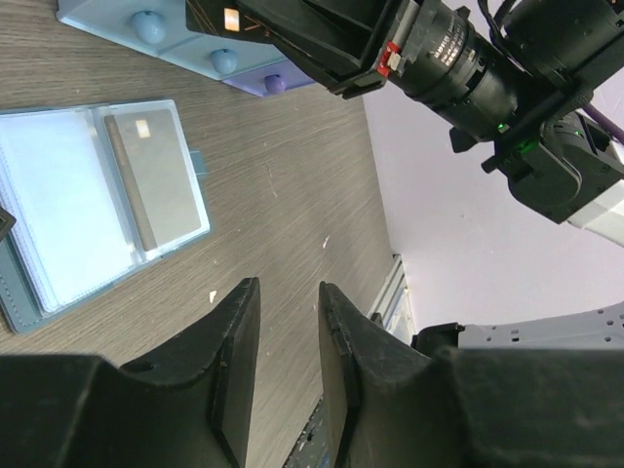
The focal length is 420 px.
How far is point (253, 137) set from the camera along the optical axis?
407mm

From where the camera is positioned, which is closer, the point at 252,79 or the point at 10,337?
the point at 10,337

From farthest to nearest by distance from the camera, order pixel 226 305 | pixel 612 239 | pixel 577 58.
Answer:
pixel 612 239, pixel 577 58, pixel 226 305

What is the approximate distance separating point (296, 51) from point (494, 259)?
65.1 centimetres

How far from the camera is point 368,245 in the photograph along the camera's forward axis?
2.274 feet

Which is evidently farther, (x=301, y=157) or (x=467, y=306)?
(x=467, y=306)

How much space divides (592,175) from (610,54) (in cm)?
8.1

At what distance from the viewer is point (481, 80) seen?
277 millimetres

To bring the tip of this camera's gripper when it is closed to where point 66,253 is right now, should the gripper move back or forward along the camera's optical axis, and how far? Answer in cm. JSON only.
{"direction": "forward", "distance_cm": 6.2}

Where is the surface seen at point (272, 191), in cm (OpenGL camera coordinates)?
(-4.1, 4.3, -43.1)

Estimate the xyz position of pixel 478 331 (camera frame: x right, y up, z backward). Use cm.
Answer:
(20.3, -11.9, -52.4)

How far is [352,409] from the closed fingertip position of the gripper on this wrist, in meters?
0.09

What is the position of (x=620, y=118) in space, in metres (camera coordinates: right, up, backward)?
(0.455, 0.171, -0.636)

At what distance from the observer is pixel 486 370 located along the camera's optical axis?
3.4 cm

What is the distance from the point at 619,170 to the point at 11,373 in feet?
1.18

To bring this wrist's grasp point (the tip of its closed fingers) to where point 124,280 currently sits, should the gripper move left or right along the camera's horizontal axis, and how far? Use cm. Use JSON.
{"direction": "left", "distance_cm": 10.7}

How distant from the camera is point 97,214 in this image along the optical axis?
0.23 metres

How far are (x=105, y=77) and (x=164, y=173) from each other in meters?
0.07

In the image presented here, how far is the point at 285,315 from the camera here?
430 millimetres

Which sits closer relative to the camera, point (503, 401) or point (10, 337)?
point (503, 401)

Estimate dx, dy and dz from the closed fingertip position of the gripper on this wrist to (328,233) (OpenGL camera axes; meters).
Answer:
(0.030, 0.019, -0.400)

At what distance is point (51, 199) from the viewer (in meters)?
0.21

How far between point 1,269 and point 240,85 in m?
0.26

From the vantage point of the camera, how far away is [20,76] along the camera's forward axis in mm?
209

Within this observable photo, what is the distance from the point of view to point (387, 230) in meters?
0.81

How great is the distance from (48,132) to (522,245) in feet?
2.46

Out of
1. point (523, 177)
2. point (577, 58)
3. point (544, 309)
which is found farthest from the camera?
point (544, 309)
